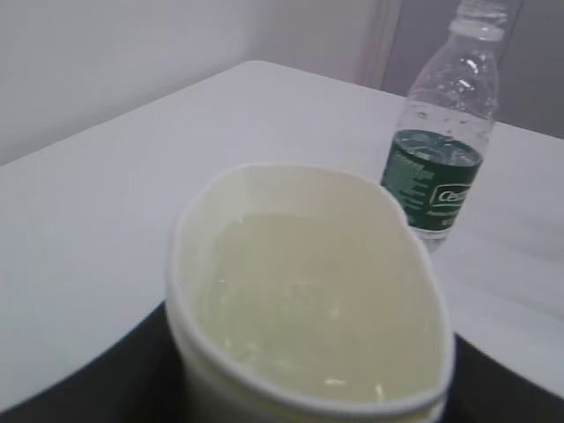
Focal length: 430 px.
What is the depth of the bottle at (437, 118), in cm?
27.4
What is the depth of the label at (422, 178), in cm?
28.3
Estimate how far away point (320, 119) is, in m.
0.515
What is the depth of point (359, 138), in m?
0.482
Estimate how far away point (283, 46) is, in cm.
76.9
